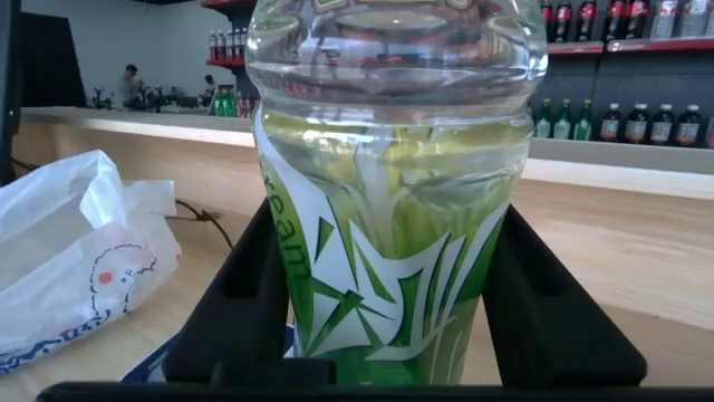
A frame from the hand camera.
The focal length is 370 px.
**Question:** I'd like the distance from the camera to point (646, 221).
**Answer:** 0.380 m.

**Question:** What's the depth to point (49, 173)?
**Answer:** 0.448 m.

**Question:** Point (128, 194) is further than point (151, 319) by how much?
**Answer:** 0.091 m.

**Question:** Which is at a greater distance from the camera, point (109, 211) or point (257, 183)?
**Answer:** Point (257, 183).

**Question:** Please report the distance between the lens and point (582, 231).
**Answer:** 0.412 m.

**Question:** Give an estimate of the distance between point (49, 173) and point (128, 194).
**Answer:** 0.100 m.

